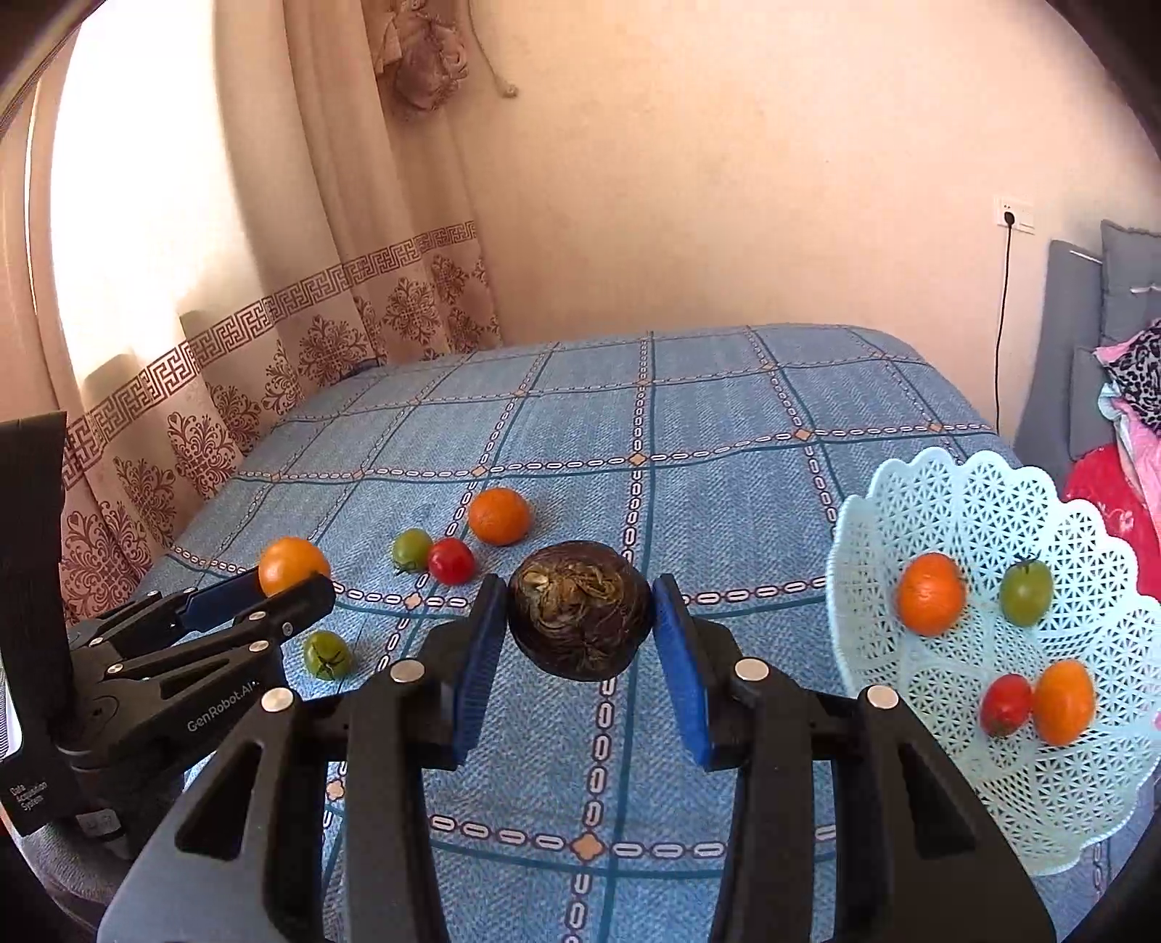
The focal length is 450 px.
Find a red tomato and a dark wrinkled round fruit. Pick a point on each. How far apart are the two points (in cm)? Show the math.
Red tomato: pixel (449, 561), depth ≈ 25.6 cm
Dark wrinkled round fruit: pixel (578, 603), depth ≈ 11.0 cm
Offset across the image ≈ 7.8 cm
Depth offset = 25.6 − 11.0 = 14.6 cm
Straight-line distance = √(offset across the image² + depth offset²) = √(7.8² + 14.6²) = 16.6 cm
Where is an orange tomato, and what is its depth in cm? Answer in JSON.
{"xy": [929, 594], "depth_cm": 14.7}
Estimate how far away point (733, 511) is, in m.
0.27
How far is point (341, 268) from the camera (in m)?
0.61
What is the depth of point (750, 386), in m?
0.38
